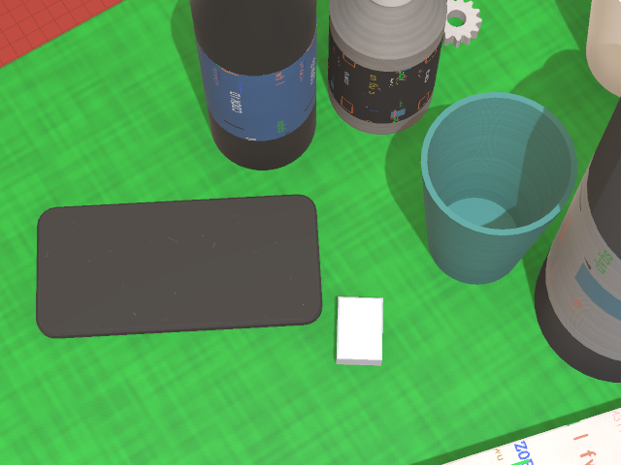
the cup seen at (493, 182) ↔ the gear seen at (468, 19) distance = 109 millimeters.
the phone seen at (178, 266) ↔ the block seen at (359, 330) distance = 104 millimeters.
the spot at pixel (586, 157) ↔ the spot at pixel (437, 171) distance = 113 millimeters.
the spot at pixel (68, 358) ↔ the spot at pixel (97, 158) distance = 116 millimeters.
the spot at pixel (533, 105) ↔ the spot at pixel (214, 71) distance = 155 millimeters.
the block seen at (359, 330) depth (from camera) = 729 millimeters.
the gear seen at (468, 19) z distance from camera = 798 millimeters.
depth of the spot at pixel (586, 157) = 777 millimeters.
